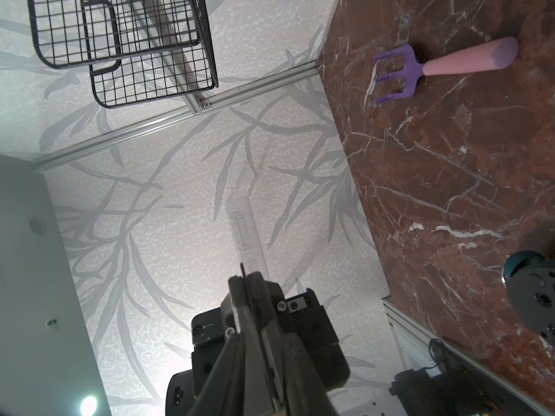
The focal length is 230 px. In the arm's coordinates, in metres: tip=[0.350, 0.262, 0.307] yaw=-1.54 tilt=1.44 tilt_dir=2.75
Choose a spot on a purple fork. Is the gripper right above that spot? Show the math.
Purple fork: at (492, 55)
Spot straight below the gripper: right of the picture
Error right in the picture ≈ -0.112 m
Error up in the picture ≈ -0.141 m
Picture right, in the arm's axes = (cos(yaw), sin(yaw)) = (cos(-1.54), sin(-1.54)) = (0.031, -1.000)
Picture up, in the arm's axes = (-sin(yaw), cos(yaw)) = (1.000, 0.031)
Move = error right · picture right + error up · picture up = -0.112 · (0.031, -1.000) + (-0.141) · (1.000, 0.031) = (-0.144, 0.108) m
Target = tip + move = (0.350, 0.262) + (-0.144, 0.108) = (0.206, 0.370) m
Length of the move = √((-0.144)² + 0.108²) = 0.180 m
Lined up (within 0.02 m)? 0.180 ≥ 0.02, so no
